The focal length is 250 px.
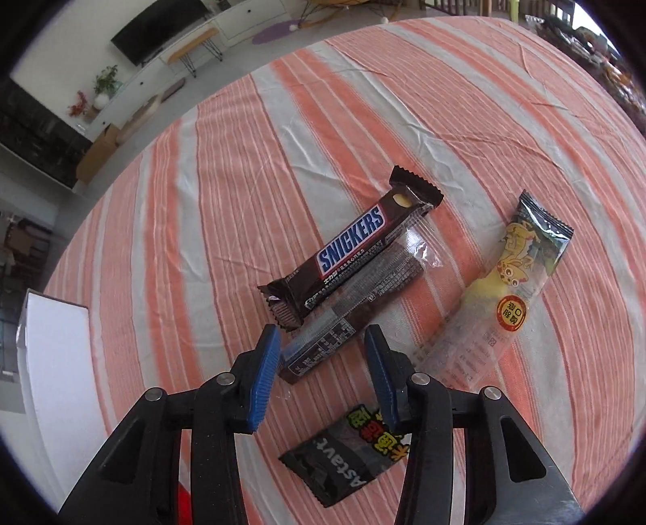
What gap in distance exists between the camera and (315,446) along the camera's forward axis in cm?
10.0

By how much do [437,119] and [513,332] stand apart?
15.4 centimetres

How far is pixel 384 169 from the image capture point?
0.149 meters

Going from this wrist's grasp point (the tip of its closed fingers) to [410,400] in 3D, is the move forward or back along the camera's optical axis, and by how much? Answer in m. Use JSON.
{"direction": "back", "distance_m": 0.060}

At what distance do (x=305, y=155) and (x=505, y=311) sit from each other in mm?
163

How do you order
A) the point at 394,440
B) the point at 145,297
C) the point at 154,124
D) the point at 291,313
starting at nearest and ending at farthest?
the point at 394,440 → the point at 291,313 → the point at 145,297 → the point at 154,124

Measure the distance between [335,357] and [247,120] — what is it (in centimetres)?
22.1

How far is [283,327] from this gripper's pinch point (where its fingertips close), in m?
0.021

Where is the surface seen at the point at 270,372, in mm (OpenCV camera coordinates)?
(-19, 41, 91)

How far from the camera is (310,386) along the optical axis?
127 mm

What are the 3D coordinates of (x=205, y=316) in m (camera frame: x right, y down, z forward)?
(-0.079, 0.034, 0.158)

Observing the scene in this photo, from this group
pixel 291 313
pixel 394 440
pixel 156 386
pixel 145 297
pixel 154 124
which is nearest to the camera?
pixel 394 440

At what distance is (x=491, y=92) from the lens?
0.465ft

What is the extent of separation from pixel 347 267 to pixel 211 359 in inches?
4.31

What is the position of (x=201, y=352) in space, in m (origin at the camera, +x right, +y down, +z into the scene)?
(-0.082, 0.059, 0.152)

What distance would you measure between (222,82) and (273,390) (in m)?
1.879

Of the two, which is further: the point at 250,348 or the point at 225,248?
the point at 225,248

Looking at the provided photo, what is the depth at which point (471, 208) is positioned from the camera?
12.6 cm

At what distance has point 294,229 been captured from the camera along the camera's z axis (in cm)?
15.5

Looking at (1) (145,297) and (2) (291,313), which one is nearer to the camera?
(2) (291,313)

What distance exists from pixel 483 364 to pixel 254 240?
156 mm

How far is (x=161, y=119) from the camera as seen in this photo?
4.636 feet

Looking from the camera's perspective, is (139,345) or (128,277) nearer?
(139,345)

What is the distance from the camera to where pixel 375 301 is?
115mm

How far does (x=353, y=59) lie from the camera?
0.645 feet

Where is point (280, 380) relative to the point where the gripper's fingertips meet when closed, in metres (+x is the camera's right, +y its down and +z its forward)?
(-0.023, 0.029, 0.003)

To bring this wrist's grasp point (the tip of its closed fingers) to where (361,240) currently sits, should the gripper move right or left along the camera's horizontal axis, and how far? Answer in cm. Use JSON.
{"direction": "right", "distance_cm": 2.0}
